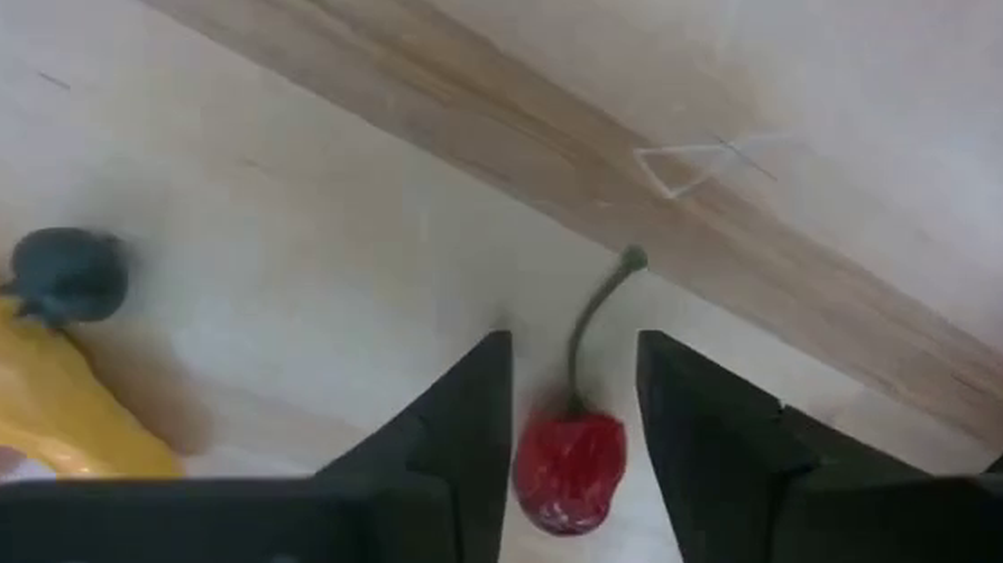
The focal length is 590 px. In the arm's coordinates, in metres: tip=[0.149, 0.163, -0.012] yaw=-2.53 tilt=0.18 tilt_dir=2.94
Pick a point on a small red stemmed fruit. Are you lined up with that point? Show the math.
Small red stemmed fruit: pixel (570, 462)
Spot straight below the gripper: (572, 341)
Offset right in the image: about -0.002 m
Offset up in the image: about -0.017 m
Image right, in the arm's axes = (cos(yaw), sin(yaw)) = (cos(-2.53), sin(-2.53)) = (-0.819, -0.574)
Image up, in the arm's axes = (-sin(yaw), cos(yaw)) = (0.574, -0.819)
Move = offset right * image right + offset up * image up = -0.002 * (-0.819, -0.574) + (-0.017) * (0.574, -0.819) = (-0.008, 0.015) m
Target = tip + move = (0.149, 0.163) + (-0.008, 0.015) = (0.141, 0.178) m
Distance to move = sqrt((-0.008)^2 + 0.015^2) = 0.017 m
Lined up (within 0.02 m)? 0.017 < 0.02, so yes
